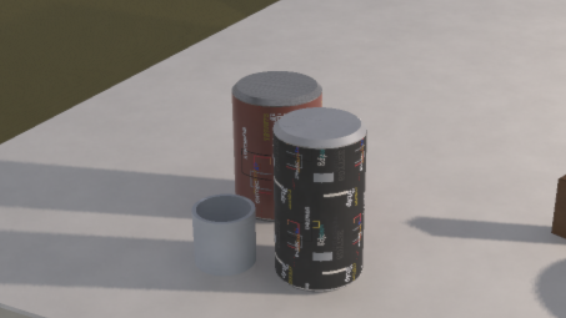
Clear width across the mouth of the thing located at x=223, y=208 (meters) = 0.041
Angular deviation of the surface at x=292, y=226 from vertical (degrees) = 0
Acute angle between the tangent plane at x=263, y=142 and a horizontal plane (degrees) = 90
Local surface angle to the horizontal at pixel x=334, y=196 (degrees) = 90
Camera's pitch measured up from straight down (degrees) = 65
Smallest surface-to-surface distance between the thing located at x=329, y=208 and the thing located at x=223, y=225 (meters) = 0.017
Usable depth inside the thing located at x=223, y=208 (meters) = 0.039
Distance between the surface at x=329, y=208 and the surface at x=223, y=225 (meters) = 0.085
